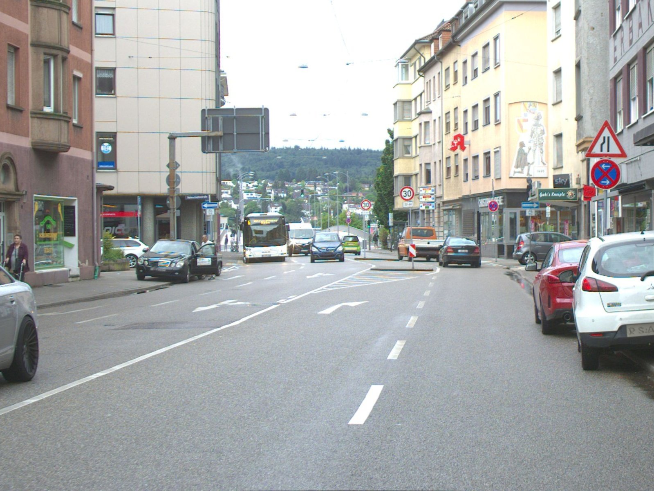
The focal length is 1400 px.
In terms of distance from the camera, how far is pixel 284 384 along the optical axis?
14.3 m

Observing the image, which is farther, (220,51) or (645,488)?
(220,51)

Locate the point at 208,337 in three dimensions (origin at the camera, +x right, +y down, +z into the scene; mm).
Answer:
(-1759, 1357, 20792)

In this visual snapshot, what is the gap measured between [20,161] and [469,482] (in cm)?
3110

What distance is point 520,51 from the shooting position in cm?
7640

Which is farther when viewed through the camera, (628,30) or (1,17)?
(628,30)

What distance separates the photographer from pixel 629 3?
38665 mm

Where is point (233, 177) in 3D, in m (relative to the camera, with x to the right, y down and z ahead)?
(-5.21, -3.74, 77.96)

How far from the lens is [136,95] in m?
71.8

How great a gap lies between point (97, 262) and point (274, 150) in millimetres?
12690

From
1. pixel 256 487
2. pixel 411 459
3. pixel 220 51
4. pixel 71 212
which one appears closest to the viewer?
pixel 256 487

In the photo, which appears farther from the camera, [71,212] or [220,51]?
[220,51]

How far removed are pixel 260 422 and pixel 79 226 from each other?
34525mm

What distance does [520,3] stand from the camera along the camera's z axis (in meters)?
76.3

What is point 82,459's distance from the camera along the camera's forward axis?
31.3 ft

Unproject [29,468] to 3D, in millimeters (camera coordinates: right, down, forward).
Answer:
(-1947, 1445, 9187)

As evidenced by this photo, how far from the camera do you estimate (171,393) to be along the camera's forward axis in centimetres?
1360

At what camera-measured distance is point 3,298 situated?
1364 cm

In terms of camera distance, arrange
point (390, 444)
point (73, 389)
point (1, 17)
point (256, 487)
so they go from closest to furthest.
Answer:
point (256, 487) → point (390, 444) → point (73, 389) → point (1, 17)

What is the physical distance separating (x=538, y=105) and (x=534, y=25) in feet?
14.2

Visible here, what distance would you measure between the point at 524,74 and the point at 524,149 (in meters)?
4.06

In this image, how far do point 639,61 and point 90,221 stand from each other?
18.6 meters

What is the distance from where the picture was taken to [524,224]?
76611 mm
